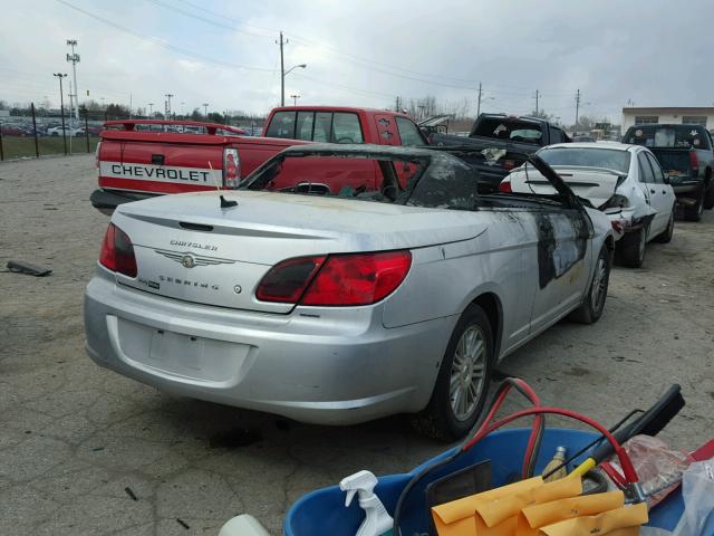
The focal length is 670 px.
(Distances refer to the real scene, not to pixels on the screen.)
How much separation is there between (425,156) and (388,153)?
11.5 inches

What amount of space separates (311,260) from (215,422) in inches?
51.9

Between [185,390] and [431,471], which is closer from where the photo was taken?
[431,471]

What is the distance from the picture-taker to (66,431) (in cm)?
343

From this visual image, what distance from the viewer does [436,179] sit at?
3684mm

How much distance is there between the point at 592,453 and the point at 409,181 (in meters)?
1.97

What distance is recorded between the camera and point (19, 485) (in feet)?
9.53

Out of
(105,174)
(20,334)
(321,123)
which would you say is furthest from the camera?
(321,123)

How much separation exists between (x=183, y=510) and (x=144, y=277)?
3.48ft

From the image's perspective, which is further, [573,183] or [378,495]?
[573,183]

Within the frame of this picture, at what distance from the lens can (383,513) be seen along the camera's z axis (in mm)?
1972

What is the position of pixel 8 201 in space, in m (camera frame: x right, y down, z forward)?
(-6.52, -1.24, 12.55)

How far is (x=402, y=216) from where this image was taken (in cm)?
323

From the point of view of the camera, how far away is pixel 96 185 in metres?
16.1

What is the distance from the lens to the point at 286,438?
3480mm

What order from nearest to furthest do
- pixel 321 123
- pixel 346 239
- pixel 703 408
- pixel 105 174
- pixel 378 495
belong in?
pixel 378 495, pixel 346 239, pixel 703 408, pixel 105 174, pixel 321 123

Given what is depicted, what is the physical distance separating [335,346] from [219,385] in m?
0.55

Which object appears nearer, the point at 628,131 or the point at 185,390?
the point at 185,390

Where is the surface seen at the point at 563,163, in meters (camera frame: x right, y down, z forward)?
(2.73, -1.38, 8.85)

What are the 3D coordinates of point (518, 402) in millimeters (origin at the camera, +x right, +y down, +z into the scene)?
(971, 810, 4043)

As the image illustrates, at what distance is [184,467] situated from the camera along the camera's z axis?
312 centimetres

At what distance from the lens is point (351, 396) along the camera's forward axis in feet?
9.16

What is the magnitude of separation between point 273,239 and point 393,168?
1869 mm
